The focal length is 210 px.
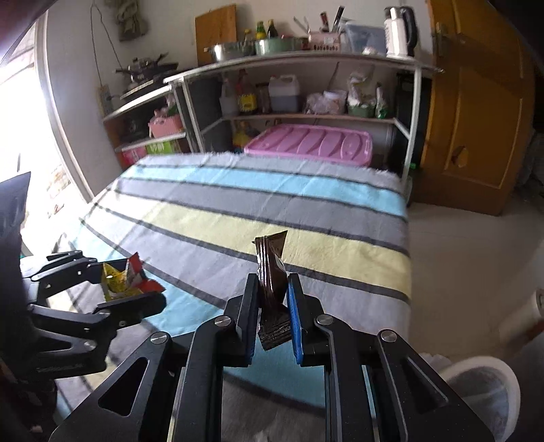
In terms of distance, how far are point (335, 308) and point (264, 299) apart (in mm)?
69

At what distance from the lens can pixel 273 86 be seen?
92.1 centimetres

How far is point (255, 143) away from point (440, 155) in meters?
0.918

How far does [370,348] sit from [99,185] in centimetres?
159.0

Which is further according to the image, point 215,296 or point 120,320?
point 215,296

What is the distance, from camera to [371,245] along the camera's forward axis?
0.607 feet

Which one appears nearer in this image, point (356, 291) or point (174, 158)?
point (356, 291)

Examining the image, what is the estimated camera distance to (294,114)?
39.09 inches

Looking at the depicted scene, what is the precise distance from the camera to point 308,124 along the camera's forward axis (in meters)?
1.037

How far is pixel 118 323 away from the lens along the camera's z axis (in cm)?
9.4

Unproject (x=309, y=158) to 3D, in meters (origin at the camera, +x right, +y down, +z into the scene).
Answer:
(0.145, -0.260, 0.733)

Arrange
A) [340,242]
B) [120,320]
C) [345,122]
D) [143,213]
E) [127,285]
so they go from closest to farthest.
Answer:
1. [120,320]
2. [127,285]
3. [340,242]
4. [143,213]
5. [345,122]

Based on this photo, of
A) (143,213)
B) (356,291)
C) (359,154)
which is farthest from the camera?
(359,154)

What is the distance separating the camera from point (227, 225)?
23.4 cm

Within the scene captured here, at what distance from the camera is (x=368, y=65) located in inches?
26.58

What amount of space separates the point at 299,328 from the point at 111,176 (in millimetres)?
1590

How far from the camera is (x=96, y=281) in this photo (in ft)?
0.425

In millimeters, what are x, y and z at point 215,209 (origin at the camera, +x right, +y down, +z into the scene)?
(-69, -24, 257)

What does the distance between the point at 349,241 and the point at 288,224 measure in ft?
0.215

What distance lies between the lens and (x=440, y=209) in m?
0.889

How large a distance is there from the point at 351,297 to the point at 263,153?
2.473 ft

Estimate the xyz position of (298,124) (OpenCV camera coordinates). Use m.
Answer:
(0.153, -0.569, 1.044)

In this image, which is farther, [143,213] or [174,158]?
[174,158]
